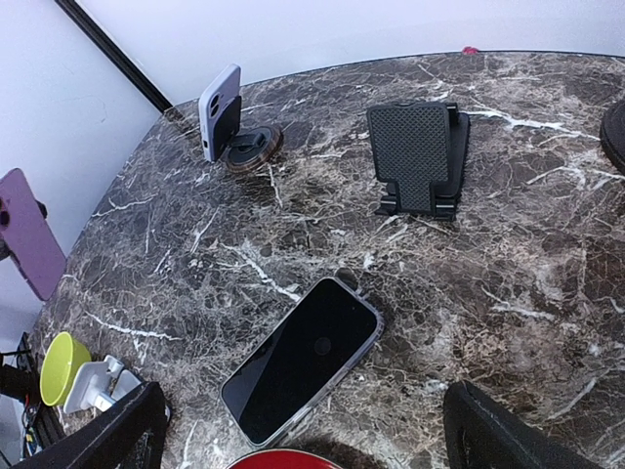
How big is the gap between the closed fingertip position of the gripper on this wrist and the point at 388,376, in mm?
153

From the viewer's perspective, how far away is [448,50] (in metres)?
0.414

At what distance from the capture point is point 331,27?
46.7 cm

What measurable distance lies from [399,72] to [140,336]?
1.607 ft

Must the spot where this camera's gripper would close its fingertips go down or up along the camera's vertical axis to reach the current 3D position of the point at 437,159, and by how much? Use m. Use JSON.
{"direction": "up", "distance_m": 0.111}

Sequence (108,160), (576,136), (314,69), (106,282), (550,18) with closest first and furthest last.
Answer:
1. (576,136)
2. (550,18)
3. (106,282)
4. (314,69)
5. (108,160)

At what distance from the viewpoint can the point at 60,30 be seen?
0.575m

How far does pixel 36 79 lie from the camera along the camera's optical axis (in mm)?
562

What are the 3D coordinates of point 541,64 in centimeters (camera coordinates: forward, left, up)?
(29.8, -28.8, 20.6)

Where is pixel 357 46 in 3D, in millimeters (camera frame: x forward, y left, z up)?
(481, -88, 306)

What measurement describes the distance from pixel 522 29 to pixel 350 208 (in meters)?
0.350

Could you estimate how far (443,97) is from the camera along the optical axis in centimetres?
34.6

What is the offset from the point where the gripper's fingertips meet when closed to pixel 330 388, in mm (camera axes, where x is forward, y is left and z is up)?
(141, -20, -63)

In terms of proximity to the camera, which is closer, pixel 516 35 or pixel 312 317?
pixel 312 317

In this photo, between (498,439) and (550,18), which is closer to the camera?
(498,439)

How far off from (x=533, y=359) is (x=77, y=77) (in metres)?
0.987

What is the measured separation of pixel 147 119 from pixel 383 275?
0.831m

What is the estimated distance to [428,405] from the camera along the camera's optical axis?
0.652 ft

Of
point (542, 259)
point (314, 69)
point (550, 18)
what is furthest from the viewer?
point (314, 69)

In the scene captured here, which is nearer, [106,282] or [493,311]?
[493,311]

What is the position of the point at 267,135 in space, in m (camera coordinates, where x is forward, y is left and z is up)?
(0.455, 0.051, 0.140)

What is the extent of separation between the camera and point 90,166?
71.7 centimetres

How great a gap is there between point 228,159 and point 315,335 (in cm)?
30.6

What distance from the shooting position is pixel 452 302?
0.754 feet

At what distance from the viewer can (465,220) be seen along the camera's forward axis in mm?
259

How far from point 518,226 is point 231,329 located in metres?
0.276

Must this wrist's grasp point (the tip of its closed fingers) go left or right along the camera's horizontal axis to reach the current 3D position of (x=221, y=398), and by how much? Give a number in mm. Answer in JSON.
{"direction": "left", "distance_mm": 74}
